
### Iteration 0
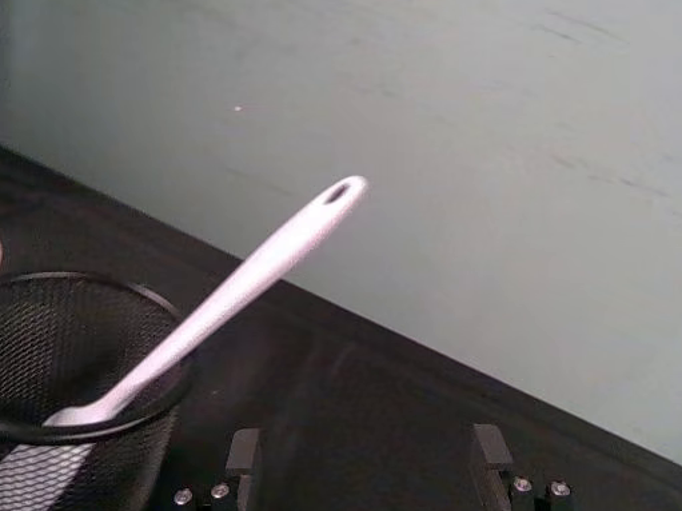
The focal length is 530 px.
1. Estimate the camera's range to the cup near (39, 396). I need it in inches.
8.8 inches
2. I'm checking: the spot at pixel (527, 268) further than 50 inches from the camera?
nope
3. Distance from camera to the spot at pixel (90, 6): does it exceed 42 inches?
nope
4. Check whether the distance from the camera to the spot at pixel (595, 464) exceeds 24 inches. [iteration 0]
nope

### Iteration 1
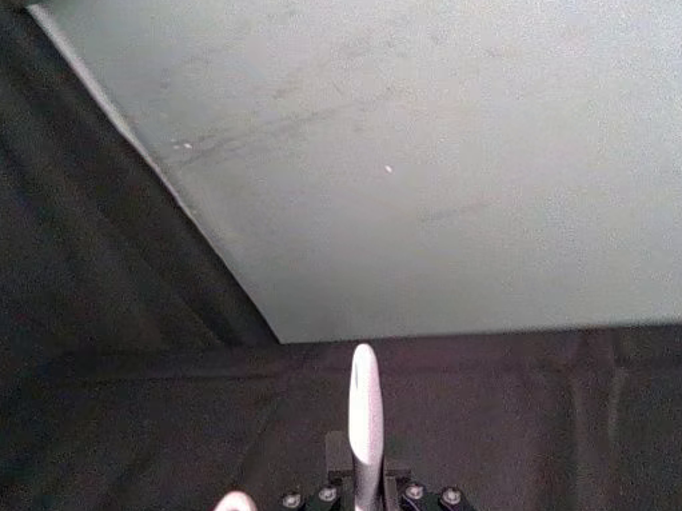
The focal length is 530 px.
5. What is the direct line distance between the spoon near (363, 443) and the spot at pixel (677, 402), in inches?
10.0 inches
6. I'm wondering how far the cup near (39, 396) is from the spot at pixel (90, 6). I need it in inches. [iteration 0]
27.8 inches
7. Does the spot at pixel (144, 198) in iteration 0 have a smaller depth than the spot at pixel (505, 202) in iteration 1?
nope

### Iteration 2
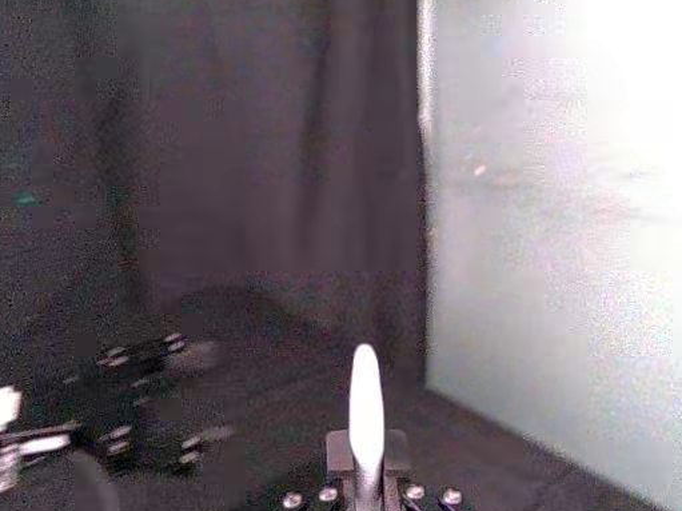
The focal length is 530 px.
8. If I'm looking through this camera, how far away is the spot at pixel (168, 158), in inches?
30.0 inches
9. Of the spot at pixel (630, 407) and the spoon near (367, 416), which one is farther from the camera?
the spot at pixel (630, 407)
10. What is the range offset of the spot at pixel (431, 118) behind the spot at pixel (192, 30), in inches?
5.3 inches
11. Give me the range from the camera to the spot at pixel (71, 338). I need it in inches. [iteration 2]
27.8 inches
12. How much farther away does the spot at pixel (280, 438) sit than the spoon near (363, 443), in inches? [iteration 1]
11.9 inches
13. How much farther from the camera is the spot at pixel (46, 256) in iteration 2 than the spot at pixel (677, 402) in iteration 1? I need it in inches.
15.8 inches
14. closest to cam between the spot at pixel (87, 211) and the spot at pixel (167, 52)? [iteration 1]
the spot at pixel (167, 52)
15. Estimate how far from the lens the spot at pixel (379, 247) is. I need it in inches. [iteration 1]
33.0 inches
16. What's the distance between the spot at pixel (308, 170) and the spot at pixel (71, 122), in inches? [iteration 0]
15.9 inches
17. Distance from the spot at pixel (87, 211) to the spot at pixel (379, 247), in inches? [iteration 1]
19.7 inches
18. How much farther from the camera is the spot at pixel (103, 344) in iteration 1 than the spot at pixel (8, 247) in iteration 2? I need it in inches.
10.0 inches
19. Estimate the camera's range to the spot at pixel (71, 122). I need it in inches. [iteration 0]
32.3 inches
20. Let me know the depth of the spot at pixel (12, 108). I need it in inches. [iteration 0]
33.2 inches
